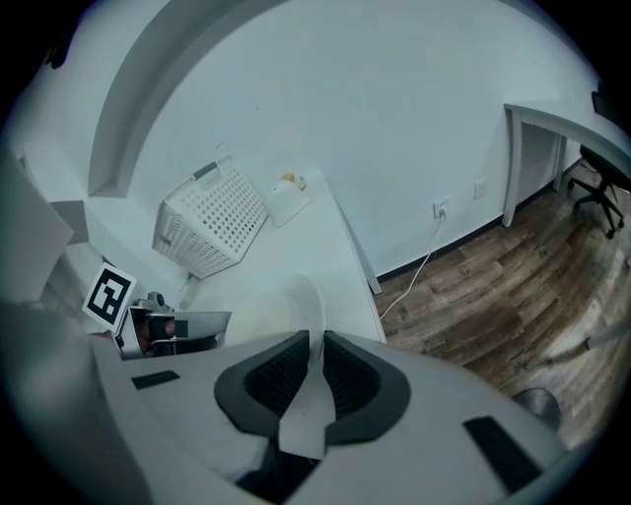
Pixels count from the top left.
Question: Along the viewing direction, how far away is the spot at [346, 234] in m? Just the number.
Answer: 0.188

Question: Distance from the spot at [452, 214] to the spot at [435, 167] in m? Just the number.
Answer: 0.279

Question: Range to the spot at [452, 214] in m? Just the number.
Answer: 0.557

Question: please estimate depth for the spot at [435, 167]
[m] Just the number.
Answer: 0.424

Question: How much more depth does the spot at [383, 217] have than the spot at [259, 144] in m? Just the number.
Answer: 0.188

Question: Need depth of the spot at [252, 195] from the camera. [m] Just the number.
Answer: 0.401

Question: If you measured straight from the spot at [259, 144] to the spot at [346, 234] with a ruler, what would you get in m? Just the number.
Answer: 0.433

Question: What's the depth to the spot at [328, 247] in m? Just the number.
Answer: 0.189

